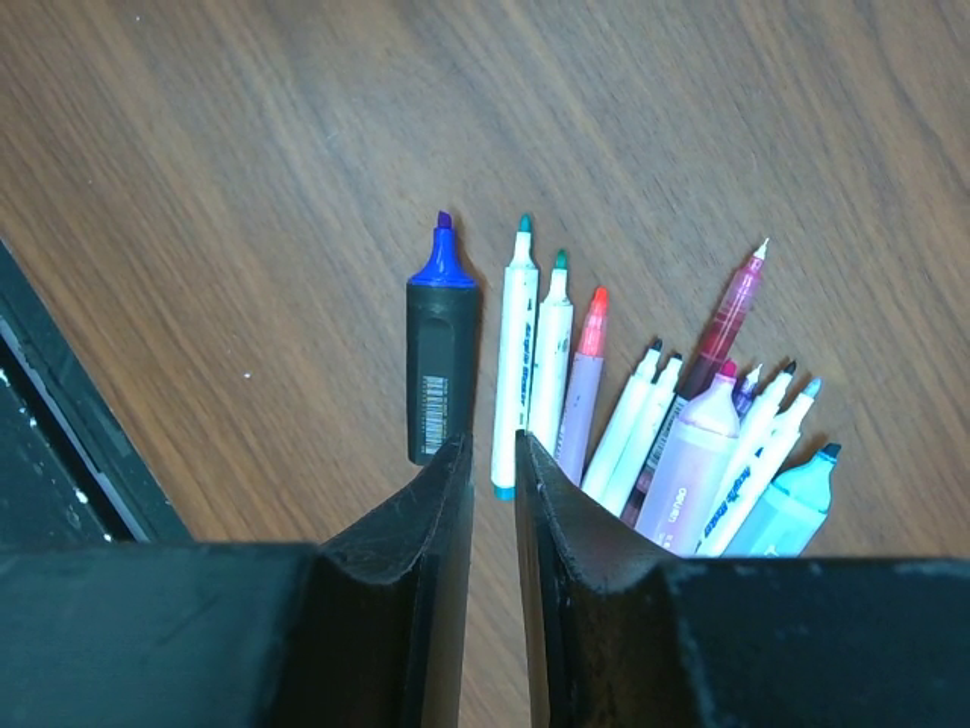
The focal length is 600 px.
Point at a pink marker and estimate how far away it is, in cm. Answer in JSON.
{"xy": [694, 458], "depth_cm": 21.2}
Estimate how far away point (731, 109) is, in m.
0.208
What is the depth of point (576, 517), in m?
0.090
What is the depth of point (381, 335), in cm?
24.4
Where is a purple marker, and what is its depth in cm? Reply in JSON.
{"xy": [587, 363], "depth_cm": 22.4}
